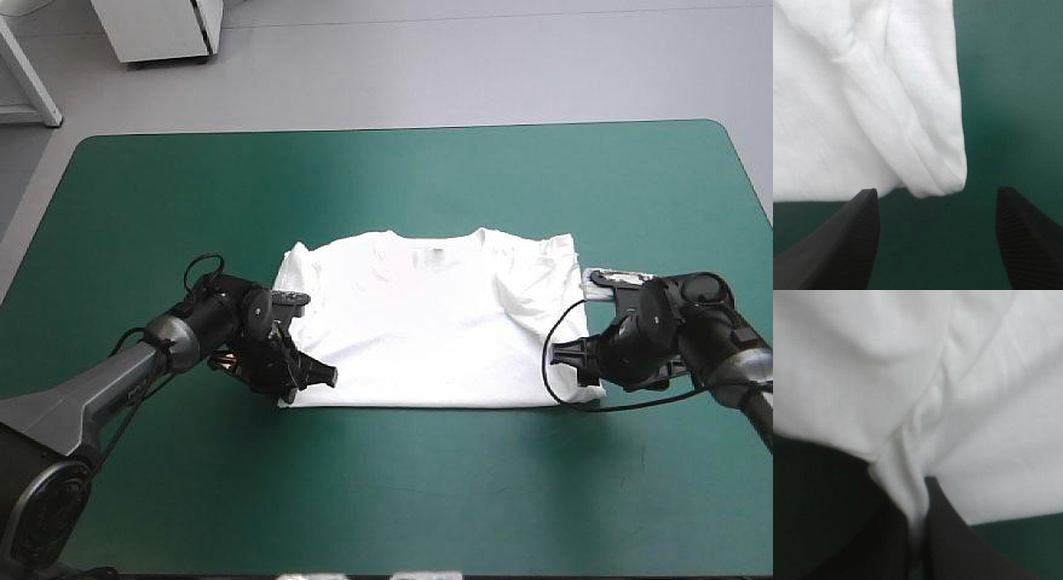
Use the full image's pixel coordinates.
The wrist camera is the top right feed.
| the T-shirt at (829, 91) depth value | 6 in |
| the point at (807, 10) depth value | 6 in |
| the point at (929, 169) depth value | 6 in |
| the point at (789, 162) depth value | 7 in |
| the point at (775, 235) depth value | 8 in |
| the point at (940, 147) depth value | 7 in |
